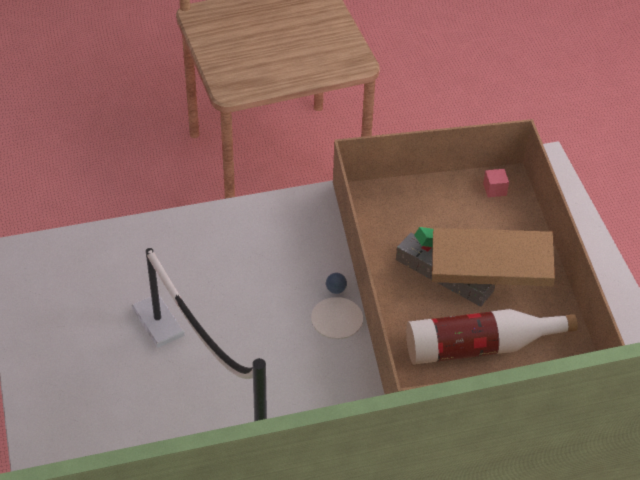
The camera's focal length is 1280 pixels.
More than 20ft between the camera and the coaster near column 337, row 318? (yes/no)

No.

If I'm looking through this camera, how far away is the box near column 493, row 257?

About 7.6ft.

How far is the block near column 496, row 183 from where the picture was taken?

About 8.3ft.

